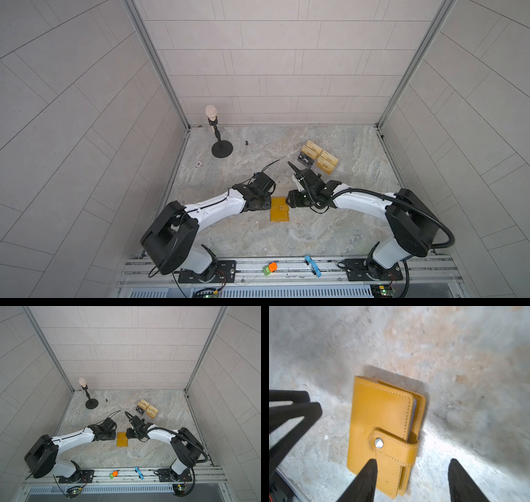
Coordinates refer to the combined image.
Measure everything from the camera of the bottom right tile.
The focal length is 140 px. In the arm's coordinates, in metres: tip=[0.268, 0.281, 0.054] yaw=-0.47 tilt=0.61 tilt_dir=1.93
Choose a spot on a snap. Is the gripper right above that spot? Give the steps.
Snap: pixel (379, 443)
Going straight down, the gripper lands at: (431, 439)
Offset right in the picture: about -0.042 m
Offset up in the picture: about -0.002 m
Picture right, in the arm's axes = (cos(yaw), sin(yaw)) = (cos(-0.47), sin(-0.47)) = (0.892, -0.453)
Picture up, in the arm's axes = (-sin(yaw), cos(yaw)) = (0.453, 0.892)
Move = offset right * picture right + offset up * picture up = -0.042 * (0.892, -0.453) + (-0.002) * (0.453, 0.892) = (-0.038, 0.017) m
New position = tip + move = (0.268, 0.281) + (-0.038, 0.017) = (0.230, 0.298) m
Distance to move = sqrt((-0.038)^2 + 0.017^2) = 0.042 m
Lined up (within 0.02 m)? 0.042 >= 0.02, so no
